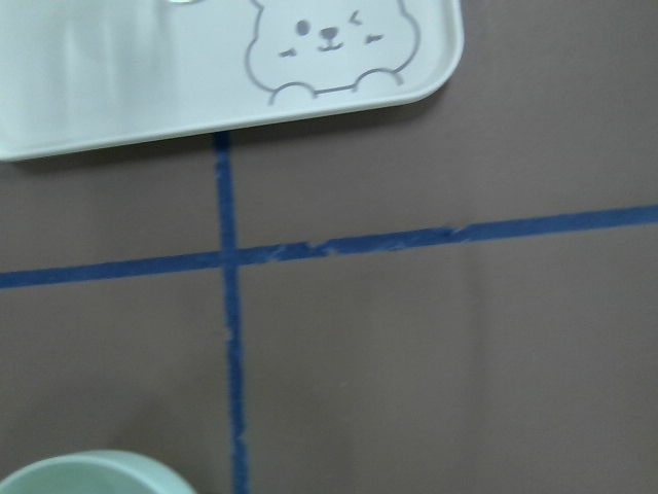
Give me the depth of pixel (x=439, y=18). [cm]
27.6 cm
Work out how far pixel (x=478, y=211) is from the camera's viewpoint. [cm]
26.9 cm
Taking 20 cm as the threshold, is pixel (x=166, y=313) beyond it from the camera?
yes
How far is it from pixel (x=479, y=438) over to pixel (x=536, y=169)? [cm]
15.3 cm
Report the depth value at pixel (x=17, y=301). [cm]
29.8 cm
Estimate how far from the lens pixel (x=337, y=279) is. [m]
0.276 m
